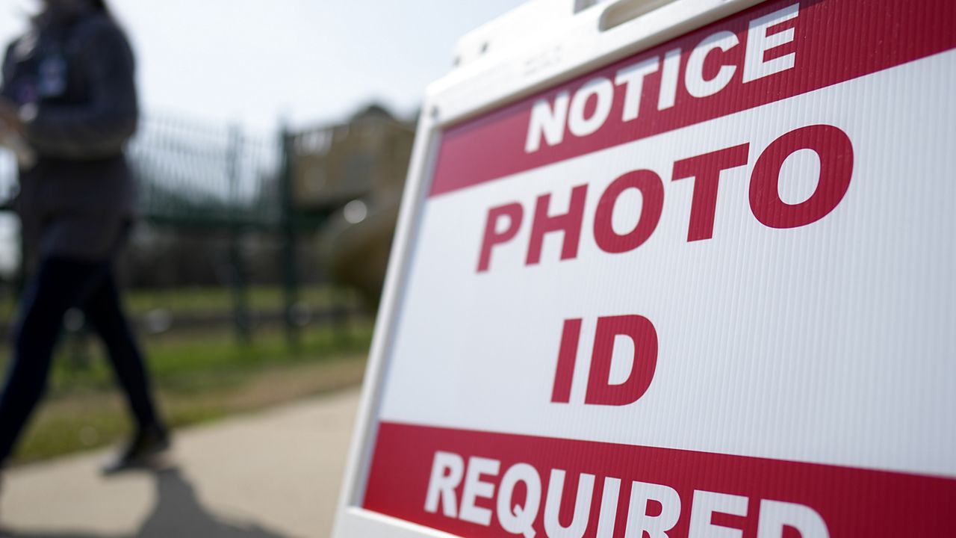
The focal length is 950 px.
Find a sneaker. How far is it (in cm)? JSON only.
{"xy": [140, 451], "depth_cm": 277.6}
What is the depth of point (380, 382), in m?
1.699
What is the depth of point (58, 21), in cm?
265.2
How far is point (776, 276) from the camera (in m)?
1.274
